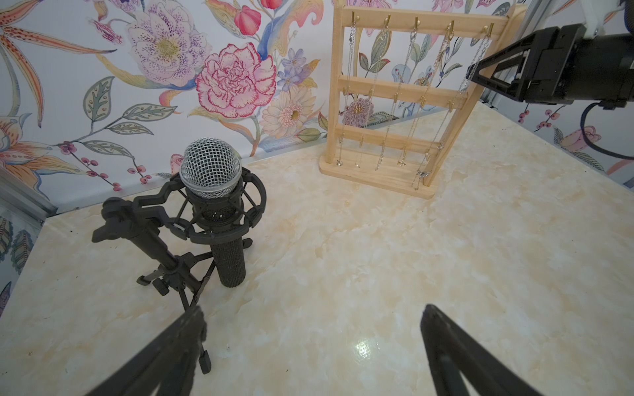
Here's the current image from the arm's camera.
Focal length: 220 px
Tell me how much farther the gripper must advance to line up with the jewelry display stand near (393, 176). Roughly is fine.
37 centimetres.
Tell me how much farther the gripper must advance to line up with the black tripod near (133, 221). Roughly is fine.
10 centimetres.
Tell me which way, left or right, the TCP should go for the black tripod near (133, 221).
Left.
Relative to my gripper, is the jewelry display stand on the left or the right?
Right.
